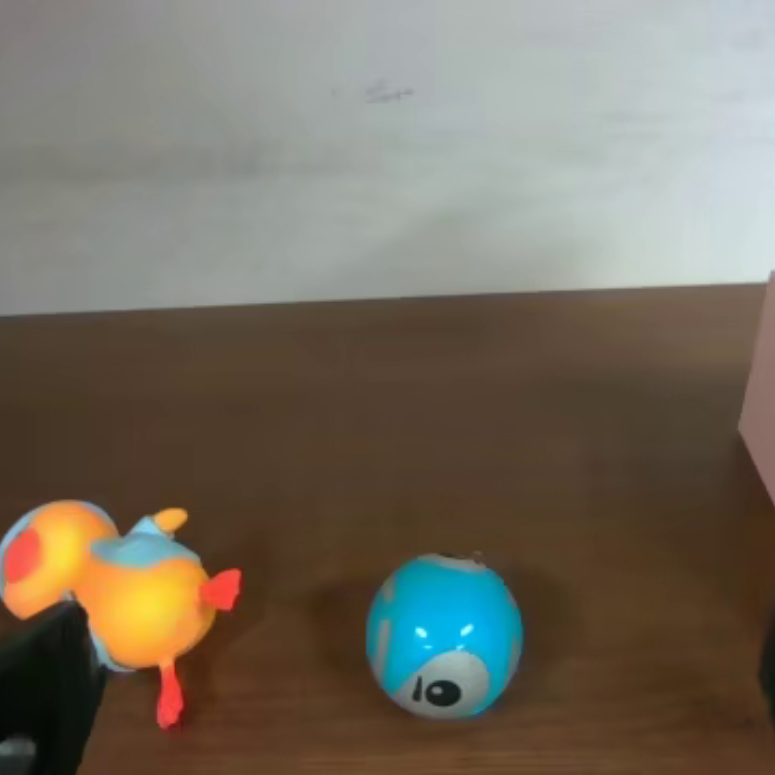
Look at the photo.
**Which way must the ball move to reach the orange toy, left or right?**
left

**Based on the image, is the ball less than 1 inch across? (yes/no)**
no

